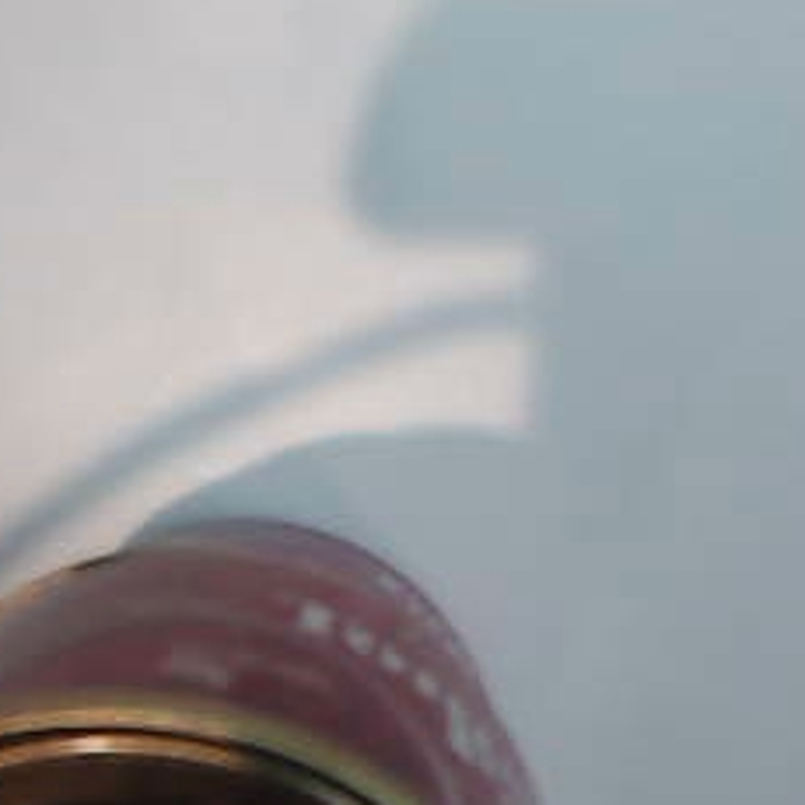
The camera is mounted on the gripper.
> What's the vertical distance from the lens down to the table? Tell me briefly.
It's 168 mm up.
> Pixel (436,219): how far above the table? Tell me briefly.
It's 0 mm up.
